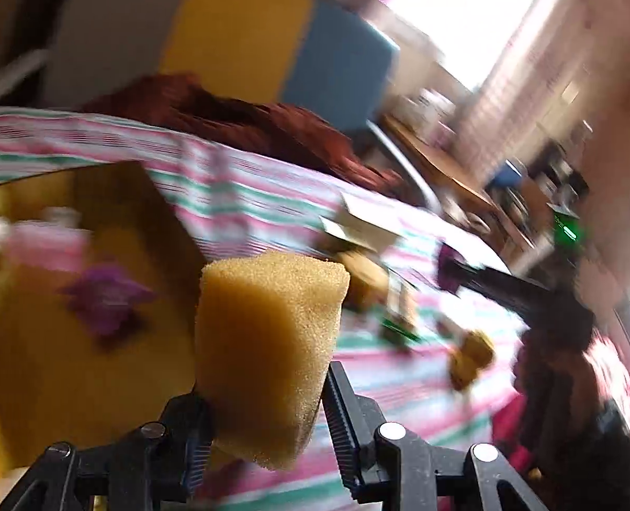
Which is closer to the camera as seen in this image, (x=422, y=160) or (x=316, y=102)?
(x=316, y=102)

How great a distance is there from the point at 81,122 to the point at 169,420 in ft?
1.587

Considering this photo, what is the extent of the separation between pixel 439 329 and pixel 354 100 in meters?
0.898

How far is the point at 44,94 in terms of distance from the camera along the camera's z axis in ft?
2.043

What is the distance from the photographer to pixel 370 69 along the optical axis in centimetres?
100.2

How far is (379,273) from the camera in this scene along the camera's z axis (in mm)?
387

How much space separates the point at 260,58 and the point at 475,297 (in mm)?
872

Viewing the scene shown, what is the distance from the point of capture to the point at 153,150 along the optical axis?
1.267ft

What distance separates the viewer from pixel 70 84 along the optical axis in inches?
25.69

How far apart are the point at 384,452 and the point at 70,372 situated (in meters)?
0.216

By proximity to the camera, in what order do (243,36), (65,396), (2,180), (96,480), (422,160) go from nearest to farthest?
1. (96,480)
2. (65,396)
3. (2,180)
4. (243,36)
5. (422,160)

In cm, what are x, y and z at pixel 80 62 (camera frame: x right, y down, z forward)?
(-64.9, -59.6, 63.0)

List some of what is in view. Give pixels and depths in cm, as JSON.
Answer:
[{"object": "chair", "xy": [237, 28], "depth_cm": 76.5}]

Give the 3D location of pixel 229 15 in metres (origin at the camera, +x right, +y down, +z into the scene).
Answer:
(-0.218, -0.719, 0.731)

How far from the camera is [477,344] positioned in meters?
0.361

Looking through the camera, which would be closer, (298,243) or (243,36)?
(298,243)

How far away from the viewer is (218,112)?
0.578 meters

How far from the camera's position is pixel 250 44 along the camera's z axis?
809 millimetres
